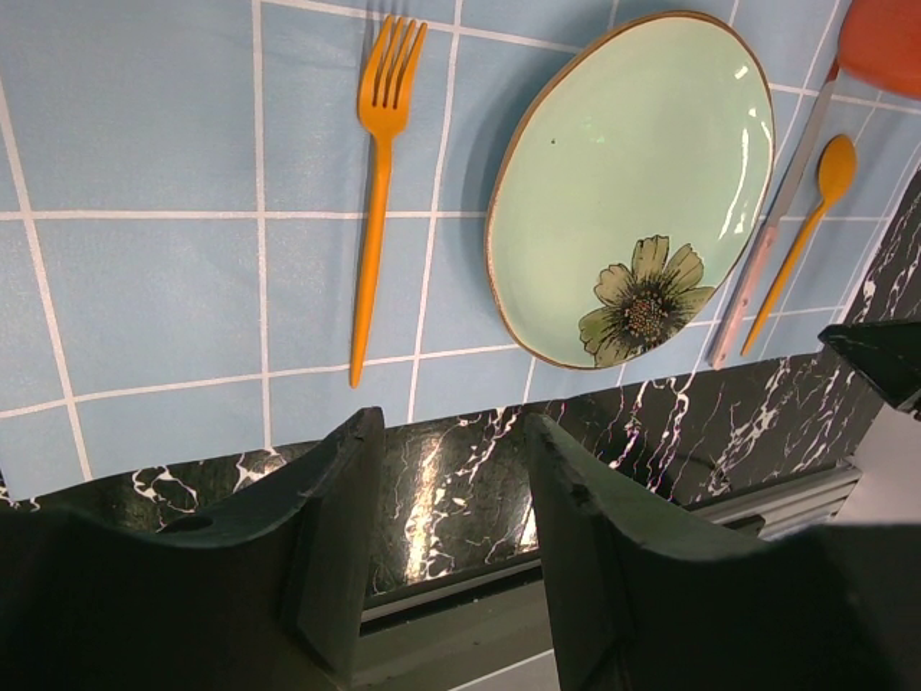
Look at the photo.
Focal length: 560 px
Question: To reach the slim orange utensil at pixel (x=384, y=92), which is stationary, would the spoon at pixel (x=839, y=157) move closer to the camera or farther from the camera?
Answer: closer

Question: Judging by the photo, is the spoon at pixel (x=839, y=157) left of the gripper fingertips or right of them?
Answer: right

Question: Please determine whether the pale green flower-printed plate at pixel (x=635, y=176) exceeds 17 cm in straight-line distance from the gripper's fingertips.
Answer: Yes

Question: From the camera's view, does the gripper sit left or right of the slim orange utensil at pixel (x=384, y=92)?
Answer: right

